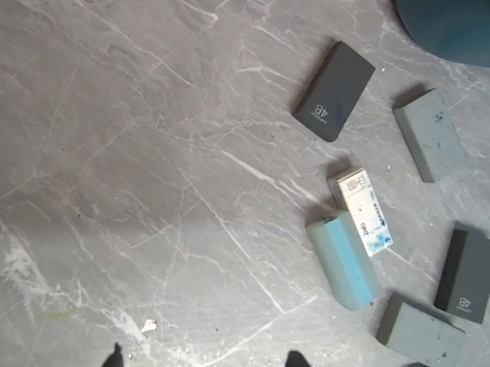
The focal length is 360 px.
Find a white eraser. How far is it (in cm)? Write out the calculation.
Position in the image: (351, 183)
Opposite edges: (344, 171), (378, 252)
Size in the image = √((378 − 344)² + (252 − 171)²) = 88 px
Physical size ≈ 4.4 cm
Depth = focal length × physical size ÷ size in the image = 360 × 4.4 ÷ 88 = 18.0 cm
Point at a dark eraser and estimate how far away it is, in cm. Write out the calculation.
Position in the image: (337, 86)
Opposite edges: (311, 131), (357, 53)
Size in the image = √((357 − 311)² + (131 − 53)²) = 91 px
Physical size ≈ 4.7 cm
Depth = focal length × physical size ÷ size in the image = 360 × 4.7 ÷ 91 = 18.6 cm
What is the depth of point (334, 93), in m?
0.188
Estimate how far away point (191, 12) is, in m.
0.186
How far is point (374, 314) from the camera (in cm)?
20.1
